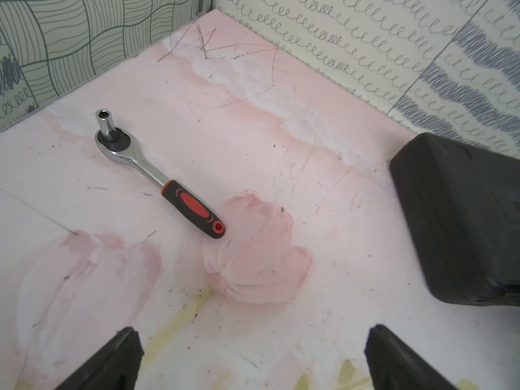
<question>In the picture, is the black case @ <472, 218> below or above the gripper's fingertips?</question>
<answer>above</answer>
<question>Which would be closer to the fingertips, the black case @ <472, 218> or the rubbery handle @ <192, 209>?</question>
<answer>rubbery handle</answer>
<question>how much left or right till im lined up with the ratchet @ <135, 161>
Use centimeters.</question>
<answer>11.5 to the left</answer>
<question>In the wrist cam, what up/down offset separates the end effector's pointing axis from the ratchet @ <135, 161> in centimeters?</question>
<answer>1.9 up</answer>
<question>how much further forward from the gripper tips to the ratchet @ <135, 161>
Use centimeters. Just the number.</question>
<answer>16.2</answer>
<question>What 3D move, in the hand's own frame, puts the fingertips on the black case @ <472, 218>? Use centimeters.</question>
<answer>22.0 to the right, 3.2 down, 14.8 forward</answer>
